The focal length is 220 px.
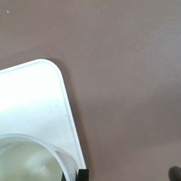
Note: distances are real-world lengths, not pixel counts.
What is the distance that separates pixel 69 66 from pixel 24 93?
8.6cm

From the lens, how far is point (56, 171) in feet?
0.663

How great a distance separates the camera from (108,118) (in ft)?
1.108

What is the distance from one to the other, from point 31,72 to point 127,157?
0.200 m

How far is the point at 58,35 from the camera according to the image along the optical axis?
0.344 meters

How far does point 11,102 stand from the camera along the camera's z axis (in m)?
0.357

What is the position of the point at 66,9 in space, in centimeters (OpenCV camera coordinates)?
(-3.6, -12.4, 34.1)

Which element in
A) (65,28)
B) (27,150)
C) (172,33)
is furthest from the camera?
(65,28)

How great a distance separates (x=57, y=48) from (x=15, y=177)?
211 millimetres

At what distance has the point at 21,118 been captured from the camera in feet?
1.169

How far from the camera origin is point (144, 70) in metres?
0.328

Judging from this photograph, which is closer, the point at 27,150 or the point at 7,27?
the point at 27,150

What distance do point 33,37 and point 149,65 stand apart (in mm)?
184

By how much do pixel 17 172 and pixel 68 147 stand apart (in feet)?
0.525

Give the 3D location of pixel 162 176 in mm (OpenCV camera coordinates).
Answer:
(109, 131, 329)

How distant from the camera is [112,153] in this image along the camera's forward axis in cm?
33.9

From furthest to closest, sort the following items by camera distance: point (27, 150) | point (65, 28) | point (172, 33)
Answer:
1. point (65, 28)
2. point (172, 33)
3. point (27, 150)

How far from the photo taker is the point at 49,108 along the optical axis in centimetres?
34.8

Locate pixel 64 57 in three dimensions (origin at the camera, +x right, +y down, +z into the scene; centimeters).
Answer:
(-4.0, -5.0, 34.4)

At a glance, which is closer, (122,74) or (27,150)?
(27,150)

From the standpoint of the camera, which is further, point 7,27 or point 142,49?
point 7,27

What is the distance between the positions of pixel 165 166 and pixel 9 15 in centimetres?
33.8

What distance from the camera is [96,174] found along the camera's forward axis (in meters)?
0.344
